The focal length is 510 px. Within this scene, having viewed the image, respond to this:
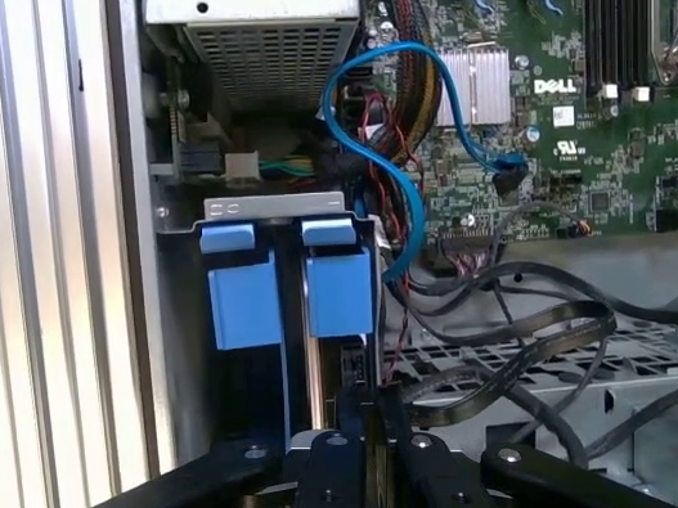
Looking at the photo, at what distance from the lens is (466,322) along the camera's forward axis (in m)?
0.326

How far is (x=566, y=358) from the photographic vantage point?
0.909ft

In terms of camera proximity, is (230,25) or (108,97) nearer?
(230,25)

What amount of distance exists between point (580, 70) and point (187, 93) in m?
0.244

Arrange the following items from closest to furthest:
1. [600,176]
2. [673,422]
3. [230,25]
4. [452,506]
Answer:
[452,506] → [230,25] → [673,422] → [600,176]

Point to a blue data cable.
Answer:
(414, 205)

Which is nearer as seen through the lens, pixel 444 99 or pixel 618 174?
pixel 444 99

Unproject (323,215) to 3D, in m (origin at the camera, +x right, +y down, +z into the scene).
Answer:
(-0.005, -0.012, 0.165)

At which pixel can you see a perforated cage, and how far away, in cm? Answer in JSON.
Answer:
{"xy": [533, 381], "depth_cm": 25.2}

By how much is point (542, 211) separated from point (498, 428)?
14.2 cm

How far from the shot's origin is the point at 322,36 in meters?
0.162

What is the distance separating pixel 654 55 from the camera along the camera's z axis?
0.312 meters

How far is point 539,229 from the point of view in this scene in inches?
12.42

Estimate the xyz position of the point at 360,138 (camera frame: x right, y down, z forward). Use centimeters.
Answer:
(1.1, -5.8, 25.7)

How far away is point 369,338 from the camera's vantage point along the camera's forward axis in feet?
0.562

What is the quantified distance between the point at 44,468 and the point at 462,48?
1.162ft

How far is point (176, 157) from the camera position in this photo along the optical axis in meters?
0.165

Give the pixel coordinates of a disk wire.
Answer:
(363,374)

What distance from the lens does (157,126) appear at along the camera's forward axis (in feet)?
0.500

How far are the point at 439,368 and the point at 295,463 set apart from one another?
178mm
